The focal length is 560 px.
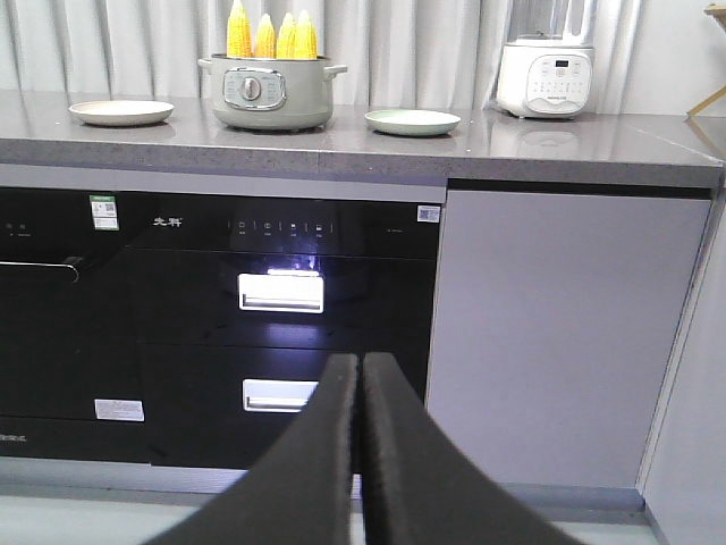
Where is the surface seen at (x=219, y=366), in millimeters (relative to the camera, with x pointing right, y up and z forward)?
(-296, -232, 1192)

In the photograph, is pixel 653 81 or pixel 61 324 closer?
pixel 61 324

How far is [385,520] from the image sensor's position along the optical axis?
2.70 inches

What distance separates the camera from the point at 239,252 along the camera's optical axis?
1087 millimetres

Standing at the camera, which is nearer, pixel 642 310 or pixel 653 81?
pixel 642 310

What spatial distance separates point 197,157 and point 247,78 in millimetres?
172

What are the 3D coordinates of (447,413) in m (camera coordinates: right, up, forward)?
(0.187, -0.339, 1.213)

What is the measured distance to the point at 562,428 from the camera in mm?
1221

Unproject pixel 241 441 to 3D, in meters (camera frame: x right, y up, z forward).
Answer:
(-0.268, -0.416, 1.275)

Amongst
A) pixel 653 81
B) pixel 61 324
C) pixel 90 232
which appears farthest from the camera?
pixel 653 81

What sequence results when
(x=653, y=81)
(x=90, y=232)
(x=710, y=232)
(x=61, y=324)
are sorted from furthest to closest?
(x=653, y=81) → (x=61, y=324) → (x=90, y=232) → (x=710, y=232)

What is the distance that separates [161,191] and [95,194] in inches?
4.70

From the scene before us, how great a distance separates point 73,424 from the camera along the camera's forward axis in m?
1.229

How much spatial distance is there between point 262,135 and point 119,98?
61.6cm

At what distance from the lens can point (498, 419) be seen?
1216 millimetres

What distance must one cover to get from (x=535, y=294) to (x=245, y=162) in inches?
23.59

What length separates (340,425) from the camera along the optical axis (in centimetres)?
8.5

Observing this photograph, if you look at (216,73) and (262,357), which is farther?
(262,357)

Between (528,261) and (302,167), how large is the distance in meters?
0.456

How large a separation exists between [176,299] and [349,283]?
35.2 centimetres

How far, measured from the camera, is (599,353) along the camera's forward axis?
1.089 m

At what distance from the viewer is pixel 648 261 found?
102.5cm

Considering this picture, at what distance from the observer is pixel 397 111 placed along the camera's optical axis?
1365mm
